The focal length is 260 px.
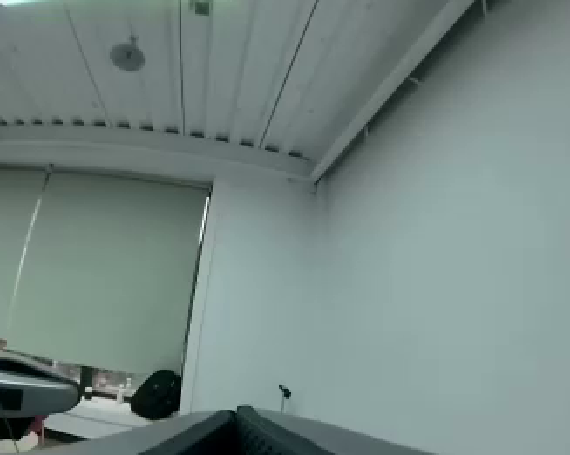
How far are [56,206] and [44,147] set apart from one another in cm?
70.2

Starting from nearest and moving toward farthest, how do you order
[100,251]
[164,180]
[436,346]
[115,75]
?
[436,346] → [115,75] → [100,251] → [164,180]

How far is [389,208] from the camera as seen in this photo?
71.11 inches

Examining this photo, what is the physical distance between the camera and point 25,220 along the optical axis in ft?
6.780

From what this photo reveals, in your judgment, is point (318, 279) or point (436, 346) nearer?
point (436, 346)

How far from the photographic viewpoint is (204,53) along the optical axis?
1.747 m

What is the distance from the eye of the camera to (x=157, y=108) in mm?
2225

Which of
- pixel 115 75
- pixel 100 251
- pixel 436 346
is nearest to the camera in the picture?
pixel 436 346

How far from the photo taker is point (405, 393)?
3.972 ft

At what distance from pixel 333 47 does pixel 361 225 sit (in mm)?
1282

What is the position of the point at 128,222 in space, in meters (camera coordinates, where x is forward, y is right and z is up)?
(2.449, -1.619, 0.102)

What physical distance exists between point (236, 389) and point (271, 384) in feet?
1.094

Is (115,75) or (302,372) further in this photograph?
(302,372)

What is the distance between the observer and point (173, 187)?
2.720m

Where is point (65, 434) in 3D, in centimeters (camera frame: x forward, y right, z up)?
(145.5, -204.8, -194.1)

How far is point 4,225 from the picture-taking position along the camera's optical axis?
77.01 inches

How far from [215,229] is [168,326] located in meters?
1.083

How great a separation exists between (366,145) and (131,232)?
2.373m

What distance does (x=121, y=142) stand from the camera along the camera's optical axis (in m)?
2.338

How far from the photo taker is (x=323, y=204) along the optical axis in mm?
2764

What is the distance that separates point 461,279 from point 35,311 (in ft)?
11.356

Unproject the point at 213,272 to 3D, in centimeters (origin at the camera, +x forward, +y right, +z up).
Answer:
(234.6, -65.8, -41.4)

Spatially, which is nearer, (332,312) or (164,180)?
(332,312)
